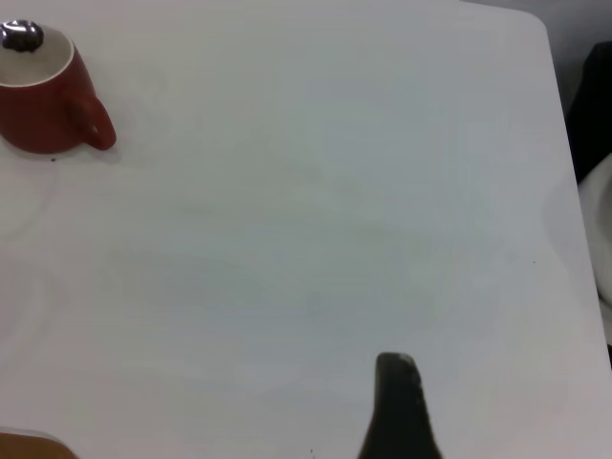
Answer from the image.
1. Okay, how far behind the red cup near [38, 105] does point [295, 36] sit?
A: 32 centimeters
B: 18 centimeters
B
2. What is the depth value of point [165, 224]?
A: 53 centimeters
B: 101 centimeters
A
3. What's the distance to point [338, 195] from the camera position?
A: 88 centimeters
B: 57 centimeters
B
